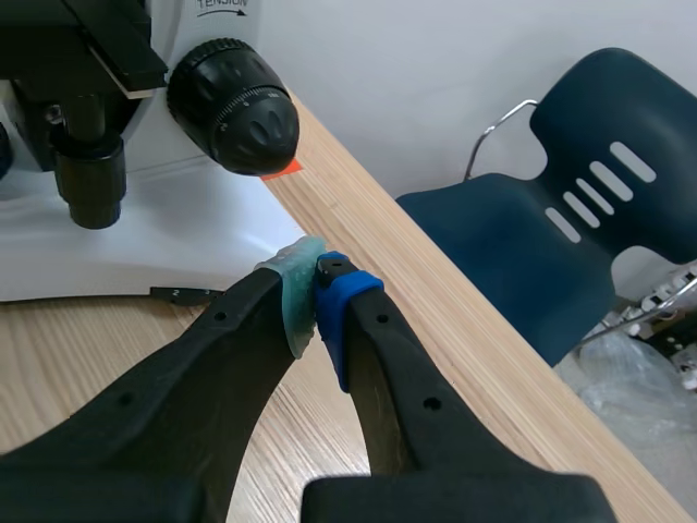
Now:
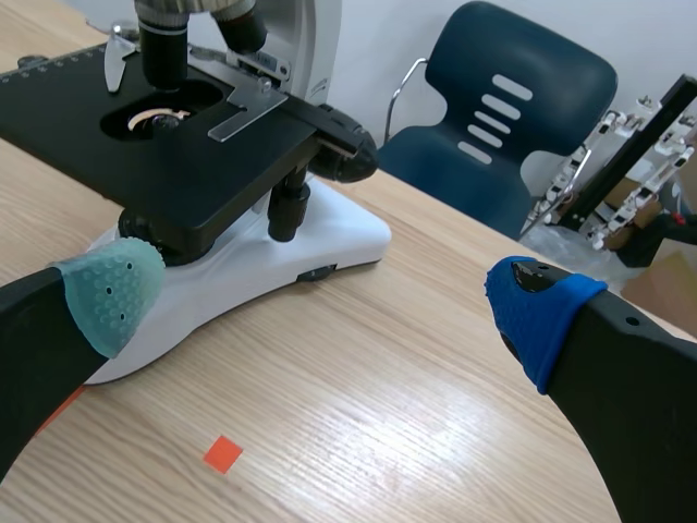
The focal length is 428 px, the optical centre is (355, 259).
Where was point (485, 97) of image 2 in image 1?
[594, 164]
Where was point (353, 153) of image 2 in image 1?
[129, 87]
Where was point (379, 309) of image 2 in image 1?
hidden
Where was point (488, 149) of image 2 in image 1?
[580, 226]
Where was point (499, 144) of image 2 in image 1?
[595, 224]
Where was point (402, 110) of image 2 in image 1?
[495, 153]
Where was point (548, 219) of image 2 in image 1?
[634, 330]
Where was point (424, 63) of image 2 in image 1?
[532, 106]
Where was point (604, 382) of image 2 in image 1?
on the gripper
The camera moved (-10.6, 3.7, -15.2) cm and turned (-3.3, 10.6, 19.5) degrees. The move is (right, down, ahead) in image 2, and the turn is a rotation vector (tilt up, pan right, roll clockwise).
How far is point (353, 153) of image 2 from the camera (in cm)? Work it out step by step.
Match in image 1: (129, 87)
Lens distortion: small
Without the rotation = (129, 87) rotated by (3.3, -10.6, -19.5) degrees = (-50, 146)
Parallax in x = -50 - 353 = -403 px
Pixels from centre = -50 - 355 = -405 px
Depth = (focal length * move right - pixels from centre * move ahead) / parallax = (428 * (-10.6) - (-405) * (-15.2)) / (-403) = (-4536.8 - 6156) / (-403) = -10692.8 / (-403) = 26.5 cm
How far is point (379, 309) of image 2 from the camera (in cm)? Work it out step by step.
Match in image 1: hidden, so can't triangulate
Depth ~ 41.4 cm
